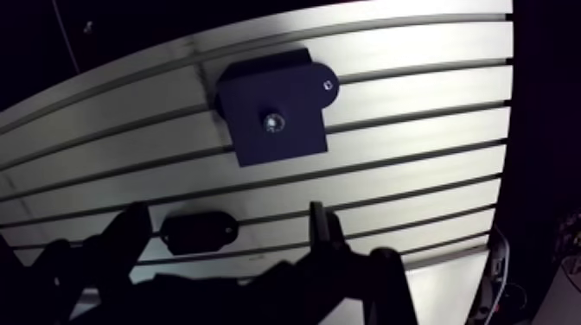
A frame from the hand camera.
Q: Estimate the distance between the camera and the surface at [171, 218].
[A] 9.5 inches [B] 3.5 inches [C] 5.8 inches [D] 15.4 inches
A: [D] 15.4 inches
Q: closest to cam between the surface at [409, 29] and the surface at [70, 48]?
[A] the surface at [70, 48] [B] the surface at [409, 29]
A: [B] the surface at [409, 29]
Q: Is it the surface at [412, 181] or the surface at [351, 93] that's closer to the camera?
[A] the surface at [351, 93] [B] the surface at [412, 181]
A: [A] the surface at [351, 93]
